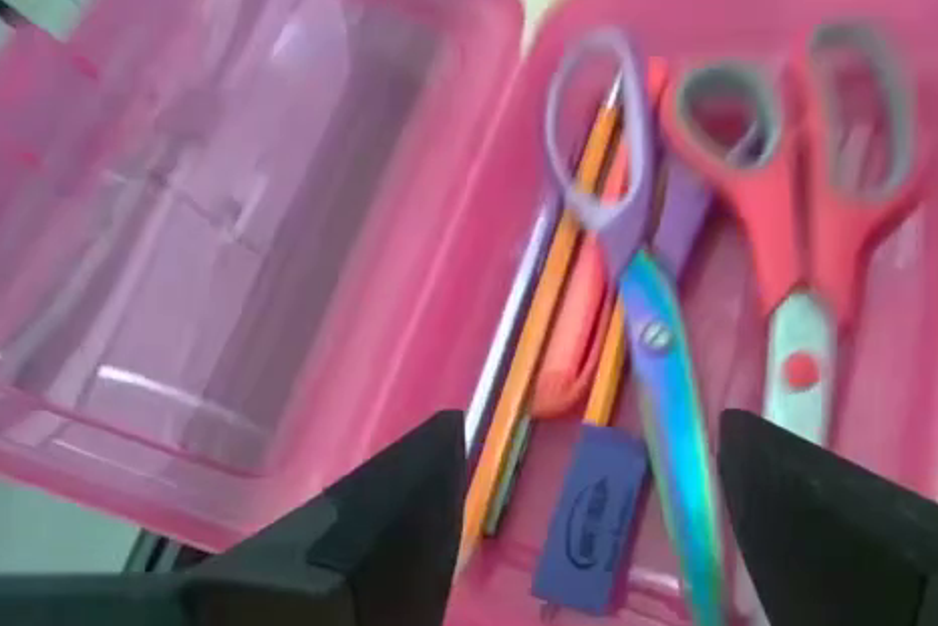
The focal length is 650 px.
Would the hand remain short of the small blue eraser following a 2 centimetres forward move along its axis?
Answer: Yes.
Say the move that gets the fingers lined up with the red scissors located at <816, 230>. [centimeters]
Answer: Right by 6.8 centimetres, then up by 1.9 centimetres.
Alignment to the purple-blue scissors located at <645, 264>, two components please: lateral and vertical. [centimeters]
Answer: Right by 2.2 centimetres, then up by 0.6 centimetres.
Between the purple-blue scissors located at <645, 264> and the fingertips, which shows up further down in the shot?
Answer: The fingertips.
